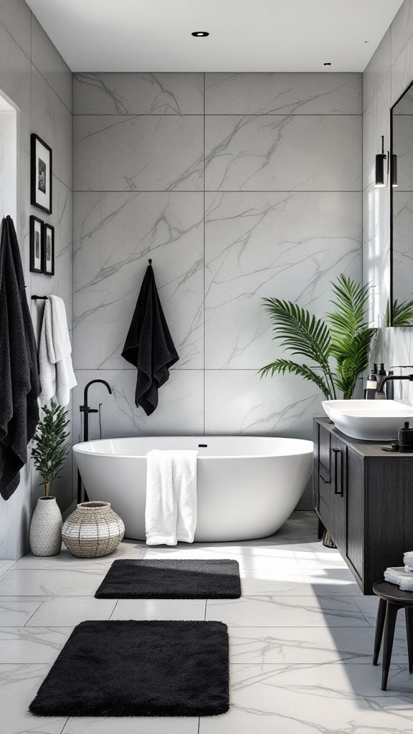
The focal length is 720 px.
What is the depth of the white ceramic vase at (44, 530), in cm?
393.9
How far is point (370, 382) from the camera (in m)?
3.932
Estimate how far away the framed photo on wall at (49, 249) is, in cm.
438.7
